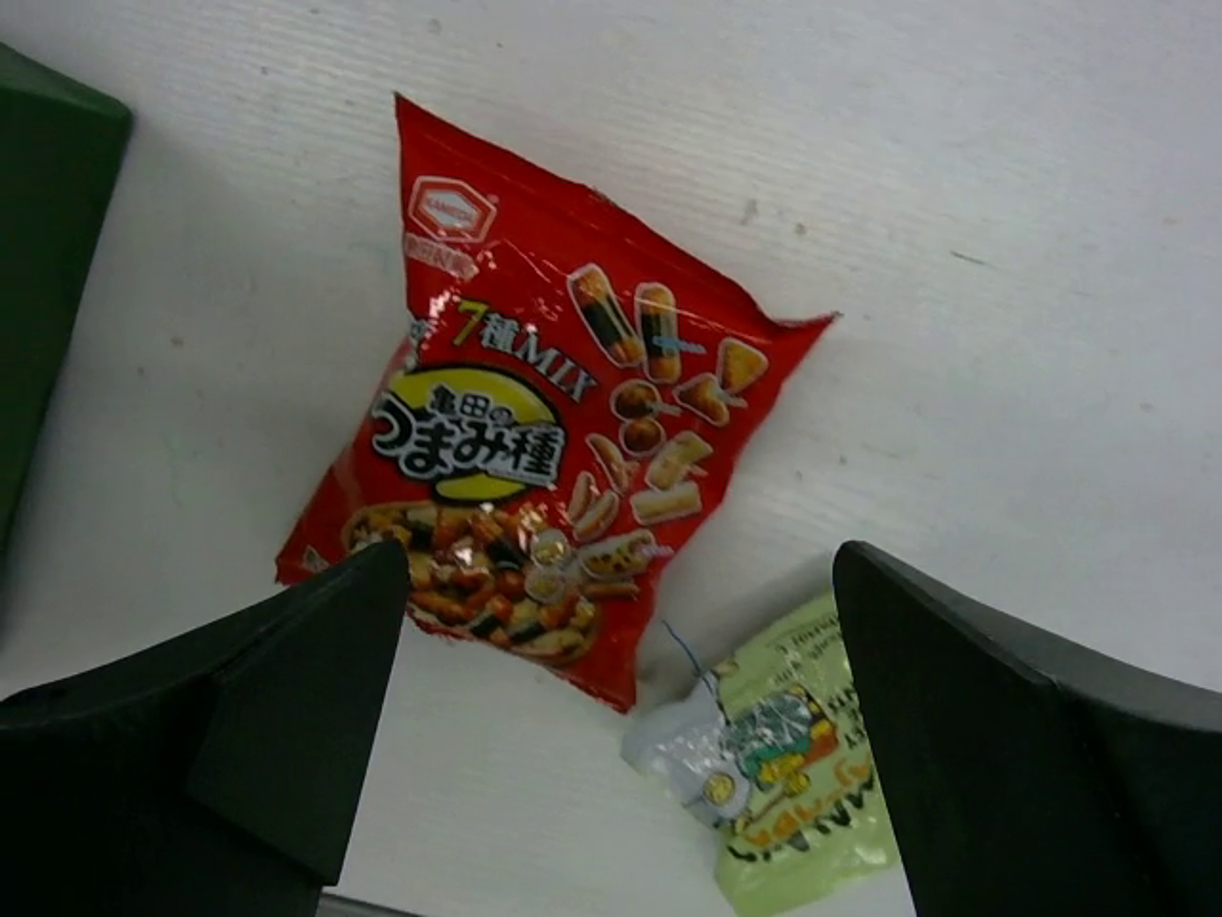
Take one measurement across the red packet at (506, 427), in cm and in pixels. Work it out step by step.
Physical span ≈ 12.1 cm
Edges: (413, 620), (616, 205)
Span in pixels = √((616 - 413)² + (620 - 205)²) = 462 px
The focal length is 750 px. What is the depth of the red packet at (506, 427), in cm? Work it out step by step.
Distance = focal length × physical span / span in pixels = 750 × 12.1 / 462 = 19.6 cm
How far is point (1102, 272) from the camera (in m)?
0.208
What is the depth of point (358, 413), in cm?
22.3
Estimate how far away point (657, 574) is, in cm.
20.5
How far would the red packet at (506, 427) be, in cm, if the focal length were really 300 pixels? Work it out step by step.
Distance = focal length × physical span / span in pixels = 300 × 12.1 / 462 = 7.9 cm
